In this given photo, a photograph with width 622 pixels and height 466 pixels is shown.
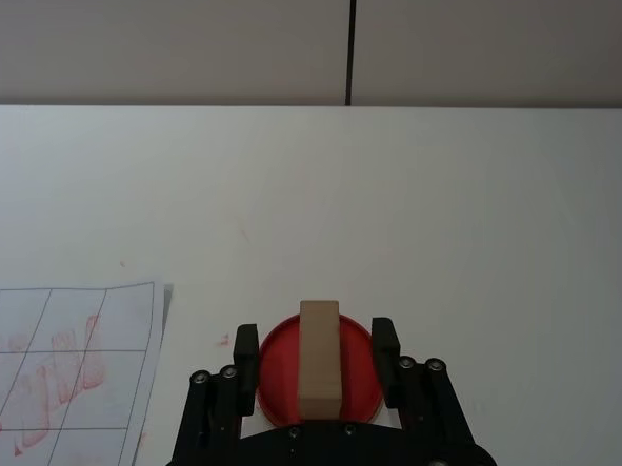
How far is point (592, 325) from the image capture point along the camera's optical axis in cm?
23.6

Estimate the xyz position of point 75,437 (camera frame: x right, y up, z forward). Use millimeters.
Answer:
(-115, -100, 199)

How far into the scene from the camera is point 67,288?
0.821 feet

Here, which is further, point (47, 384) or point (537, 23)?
point (537, 23)

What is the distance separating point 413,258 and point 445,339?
55 millimetres

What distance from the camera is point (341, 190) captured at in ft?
0.974

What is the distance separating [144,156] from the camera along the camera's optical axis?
1.047 ft

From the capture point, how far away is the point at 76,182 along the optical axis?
30.3cm

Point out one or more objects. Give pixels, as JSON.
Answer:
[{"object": "rectangular wooden stamp", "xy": [319, 358]}]

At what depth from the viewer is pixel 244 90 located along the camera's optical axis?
0.358 meters

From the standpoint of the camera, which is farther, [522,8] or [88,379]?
[522,8]

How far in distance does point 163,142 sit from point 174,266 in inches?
4.68

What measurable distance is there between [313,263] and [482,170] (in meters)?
0.148

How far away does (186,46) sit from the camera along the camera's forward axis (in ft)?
1.074

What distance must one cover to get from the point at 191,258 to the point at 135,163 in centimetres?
10.3

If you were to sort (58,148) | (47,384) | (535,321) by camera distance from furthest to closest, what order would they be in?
(58,148), (535,321), (47,384)

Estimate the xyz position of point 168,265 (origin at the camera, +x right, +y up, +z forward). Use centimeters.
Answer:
(-9.1, -2.1, 26.2)

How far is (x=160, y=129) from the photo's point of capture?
336 mm
